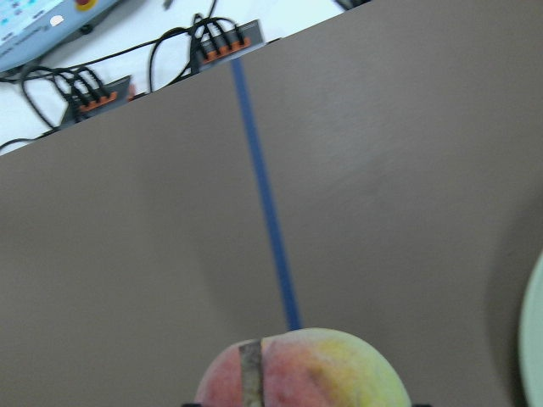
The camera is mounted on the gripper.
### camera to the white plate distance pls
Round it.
10 inches

